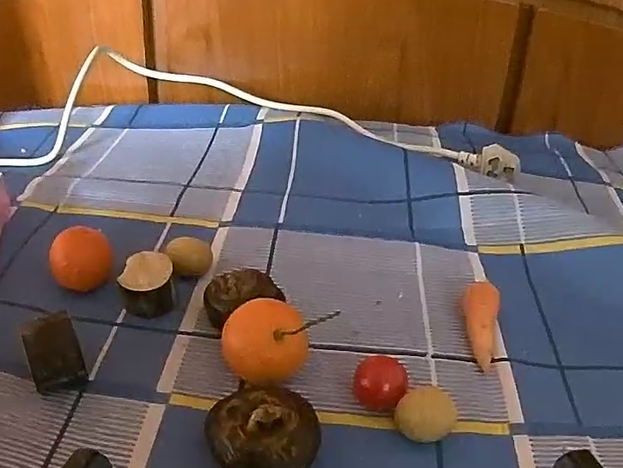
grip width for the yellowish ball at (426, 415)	1.0in
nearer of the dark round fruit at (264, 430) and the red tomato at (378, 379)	the dark round fruit
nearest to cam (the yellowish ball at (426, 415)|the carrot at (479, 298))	the yellowish ball
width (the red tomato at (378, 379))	1.0in
